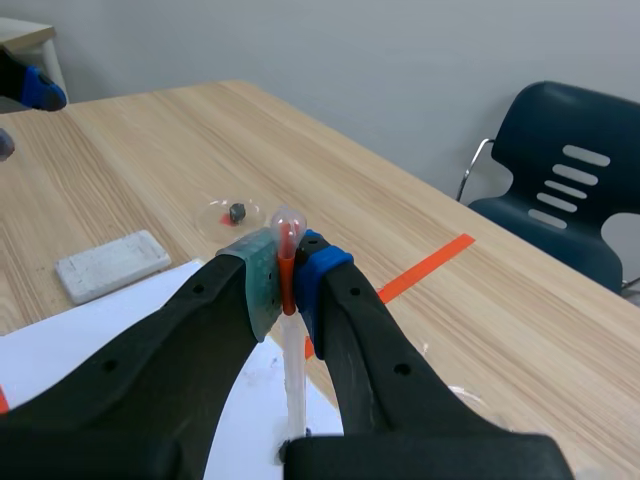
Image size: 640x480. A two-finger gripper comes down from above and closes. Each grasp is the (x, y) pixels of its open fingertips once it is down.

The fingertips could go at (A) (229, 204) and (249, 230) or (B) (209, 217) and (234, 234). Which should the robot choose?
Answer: A

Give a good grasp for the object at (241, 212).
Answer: [[221, 218], [252, 218]]

